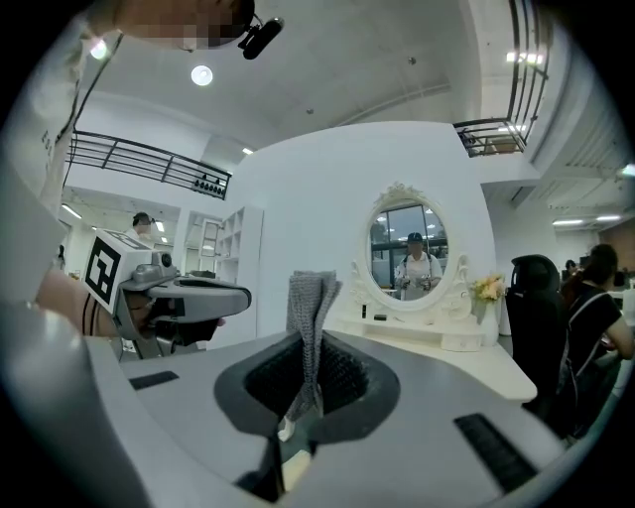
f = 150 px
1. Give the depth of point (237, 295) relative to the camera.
It's 5.5 inches away.
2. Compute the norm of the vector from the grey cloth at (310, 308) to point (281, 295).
Roughly 52.1 inches in a straight line.
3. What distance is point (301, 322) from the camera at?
I'd say 3.9 inches.
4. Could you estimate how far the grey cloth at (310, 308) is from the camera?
Approximately 3.9 inches.
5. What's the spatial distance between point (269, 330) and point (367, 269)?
It comes to 46.5 inches.
